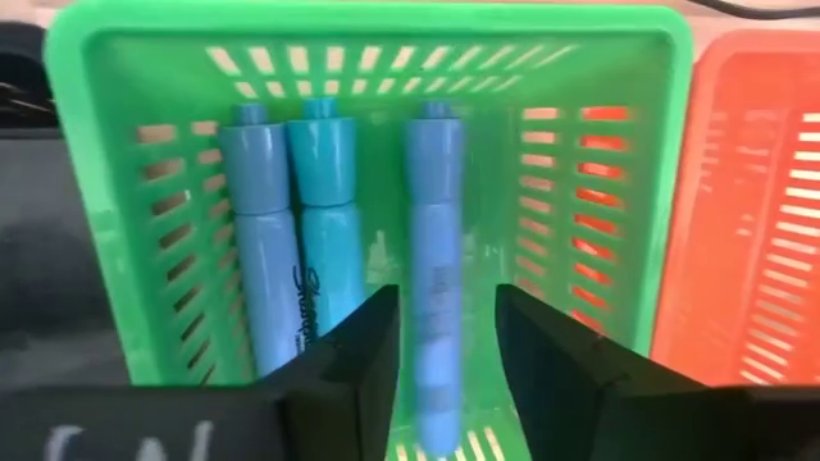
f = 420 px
From where the picture was taken, the blue marker near column 433, row 129 is about 110 millimetres away.
Taken left-right from the claw, the blue marker near column 433, row 129 is located 5 millimetres left.
The estimated depth of the orange bin near column 738, row 314 from the camera is 181 millimetres.
The planar move that aligns the end effector with the orange bin near column 738, row 314 is 133 millimetres right and 40 millimetres down.
